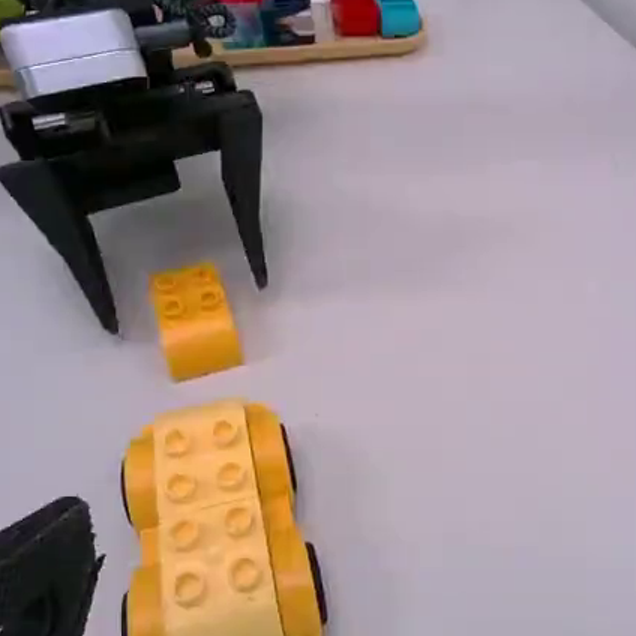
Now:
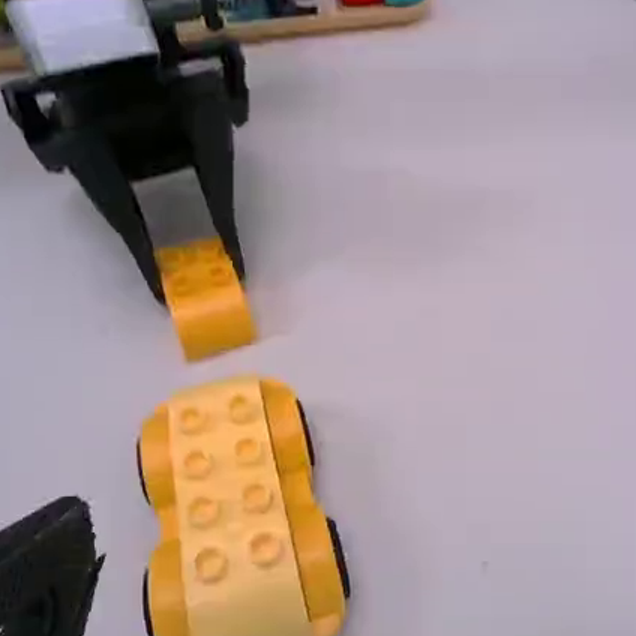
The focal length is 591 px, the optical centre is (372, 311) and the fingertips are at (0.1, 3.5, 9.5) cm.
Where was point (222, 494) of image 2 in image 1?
[204, 517]
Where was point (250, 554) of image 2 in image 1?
[230, 579]
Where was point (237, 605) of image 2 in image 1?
[215, 630]
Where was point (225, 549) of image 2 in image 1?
[205, 573]
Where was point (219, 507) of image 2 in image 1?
[201, 530]
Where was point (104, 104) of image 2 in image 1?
[101, 130]
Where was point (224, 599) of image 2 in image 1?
[202, 624]
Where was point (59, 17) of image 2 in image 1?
[50, 42]
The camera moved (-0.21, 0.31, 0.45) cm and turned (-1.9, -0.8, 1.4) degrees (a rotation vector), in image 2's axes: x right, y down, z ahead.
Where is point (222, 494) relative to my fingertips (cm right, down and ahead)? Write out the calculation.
Same point in image 1: (204, 517)
Lens distortion: small
With the camera's turn undone = (204, 517) rotated by (1.9, 0.8, -1.4) degrees = (219, 498)
Shift in y = 498 − 494 = 4 px, too small to triangulate
Depth by eye ≈ 18.2 cm
Right of the camera = (x − centre x) × depth ÷ focal length = (222 − 372) × 18.2 ÷ 591 = -4.6 cm
Down from the camera = (y − centre y) × depth ÷ focal length = (494 − 311) × 18.2 ÷ 591 = 5.6 cm
Offset = (right, down, depth) − fingertips = (-4.6, 5.6, 18.2) − (0.1, 3.5, 9.5) = (-4.7, 2.1, 8.7) cm
Between the fingers? no
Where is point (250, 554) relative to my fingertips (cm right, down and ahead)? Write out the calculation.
Same point in image 1: (230, 579)
Lens distortion: small
With the camera's turn undone = (230, 579) rotated by (1.9, 0.8, -1.4) degrees = (247, 558)
Shift in y = 558 − 554 = 4 px, too small to triangulate
Depth by eye ≈ 16.9 cm
Right of the camera = (x − centre x) × depth ÷ focal length = (250 − 372) × 16.9 ÷ 591 = -3.5 cm
Down from the camera = (y − centre y) × depth ÷ focal length = (554 − 311) × 16.9 ÷ 591 = 6.9 cm
Offset = (right, down, depth) − fingertips = (-3.5, 6.9, 16.9) − (0.1, 3.5, 9.5) = (-3.6, 3.4, 7.4) cm
Between the fingers? no
